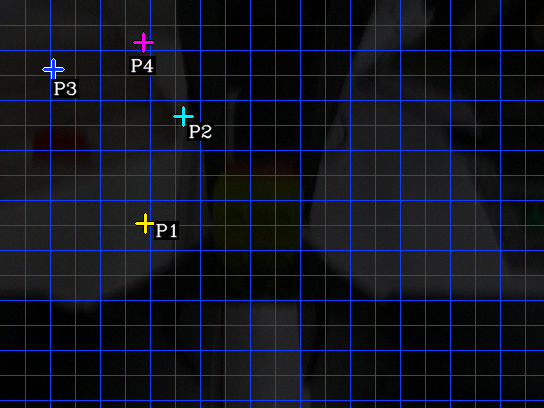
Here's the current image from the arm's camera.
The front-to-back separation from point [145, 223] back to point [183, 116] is 10.7 cm.
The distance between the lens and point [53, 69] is 44.9 cm.
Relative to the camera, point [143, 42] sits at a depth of 57.4 cm.
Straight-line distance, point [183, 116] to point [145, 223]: 19.6 cm.
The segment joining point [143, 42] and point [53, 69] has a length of 17.6 cm.
